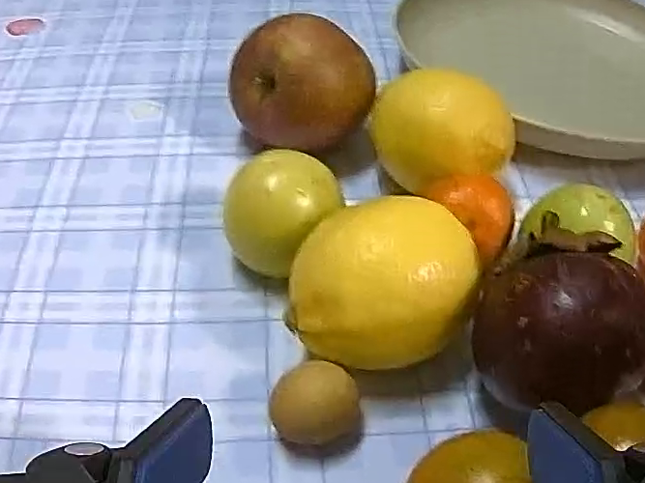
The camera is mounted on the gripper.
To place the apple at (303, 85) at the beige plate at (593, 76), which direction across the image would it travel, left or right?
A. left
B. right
B. right
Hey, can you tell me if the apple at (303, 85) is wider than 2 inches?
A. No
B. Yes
B. Yes
